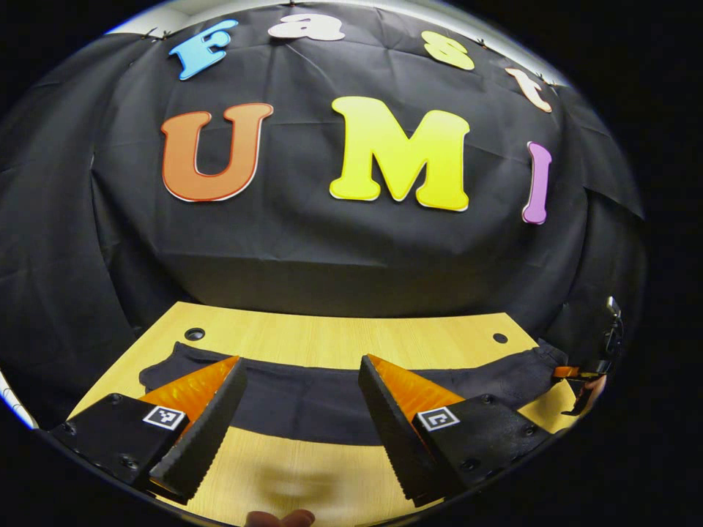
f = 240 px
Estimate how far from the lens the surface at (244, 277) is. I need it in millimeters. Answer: ~529 mm
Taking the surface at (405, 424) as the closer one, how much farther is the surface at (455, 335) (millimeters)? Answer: ~507 mm
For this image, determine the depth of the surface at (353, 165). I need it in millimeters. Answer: ~461 mm
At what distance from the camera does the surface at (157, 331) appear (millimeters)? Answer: ~398 mm
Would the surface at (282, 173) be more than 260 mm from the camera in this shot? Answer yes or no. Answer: Yes
